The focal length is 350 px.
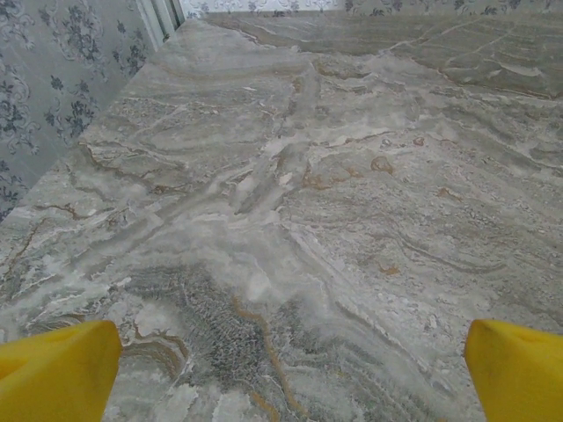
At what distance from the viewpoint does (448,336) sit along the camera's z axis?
5.84 inches

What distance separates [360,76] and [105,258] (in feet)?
0.767

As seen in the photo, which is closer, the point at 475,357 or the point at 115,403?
the point at 475,357

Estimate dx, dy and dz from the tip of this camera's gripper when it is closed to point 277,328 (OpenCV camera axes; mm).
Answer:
(-5, 19, 65)

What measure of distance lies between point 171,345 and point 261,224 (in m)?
0.078

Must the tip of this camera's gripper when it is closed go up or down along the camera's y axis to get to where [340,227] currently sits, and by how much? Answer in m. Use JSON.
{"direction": "up", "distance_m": 0.026}

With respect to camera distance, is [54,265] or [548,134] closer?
[54,265]

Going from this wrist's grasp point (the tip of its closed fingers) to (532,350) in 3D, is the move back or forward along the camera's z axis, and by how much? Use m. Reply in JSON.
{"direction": "back", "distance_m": 0.022}

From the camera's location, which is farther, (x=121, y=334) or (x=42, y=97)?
(x=42, y=97)

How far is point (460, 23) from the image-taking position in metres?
0.325

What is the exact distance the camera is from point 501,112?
0.237 meters

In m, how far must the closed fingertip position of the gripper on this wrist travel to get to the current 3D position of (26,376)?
0.058

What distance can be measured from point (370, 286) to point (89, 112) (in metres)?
0.337

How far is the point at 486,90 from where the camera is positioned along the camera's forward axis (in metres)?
0.255

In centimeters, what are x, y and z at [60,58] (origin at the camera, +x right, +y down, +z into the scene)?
(-20.8, -14.1, 31.4)

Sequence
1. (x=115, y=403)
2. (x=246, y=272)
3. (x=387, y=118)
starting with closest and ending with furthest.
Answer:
(x=115, y=403), (x=246, y=272), (x=387, y=118)

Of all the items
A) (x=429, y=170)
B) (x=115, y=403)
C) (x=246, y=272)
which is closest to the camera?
(x=115, y=403)

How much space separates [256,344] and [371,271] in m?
0.066

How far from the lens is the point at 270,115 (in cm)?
26.3

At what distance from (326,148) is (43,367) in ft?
0.643

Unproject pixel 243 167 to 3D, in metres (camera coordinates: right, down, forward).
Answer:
(-0.028, -0.029, 0.229)

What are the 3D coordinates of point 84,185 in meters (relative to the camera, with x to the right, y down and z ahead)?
(-0.138, -0.018, 0.235)

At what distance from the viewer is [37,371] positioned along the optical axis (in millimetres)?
67

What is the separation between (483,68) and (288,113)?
0.533 ft

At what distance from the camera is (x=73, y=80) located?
0.330 meters

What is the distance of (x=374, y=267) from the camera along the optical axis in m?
0.173

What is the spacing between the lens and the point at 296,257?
182mm
